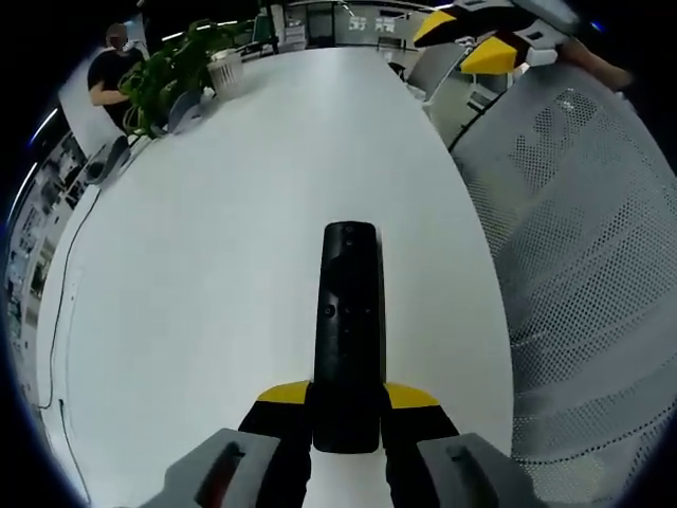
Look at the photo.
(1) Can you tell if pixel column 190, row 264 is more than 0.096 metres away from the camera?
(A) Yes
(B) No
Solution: A
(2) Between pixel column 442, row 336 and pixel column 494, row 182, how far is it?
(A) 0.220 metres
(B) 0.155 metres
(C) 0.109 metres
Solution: B
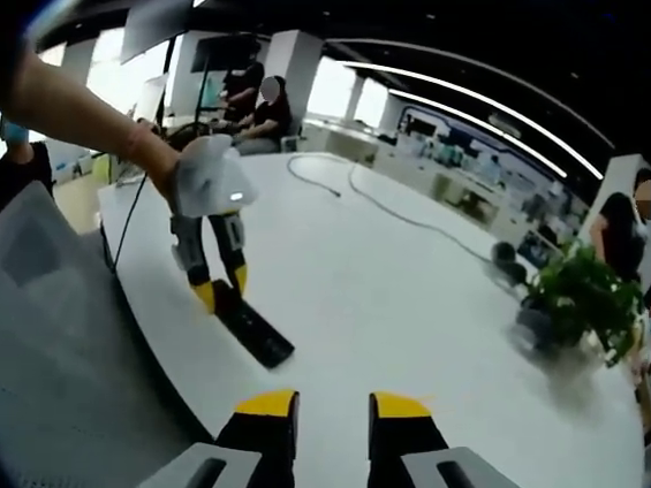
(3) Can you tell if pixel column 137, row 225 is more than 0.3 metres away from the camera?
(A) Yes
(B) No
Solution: A
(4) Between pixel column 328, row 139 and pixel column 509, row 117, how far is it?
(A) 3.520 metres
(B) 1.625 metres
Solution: A
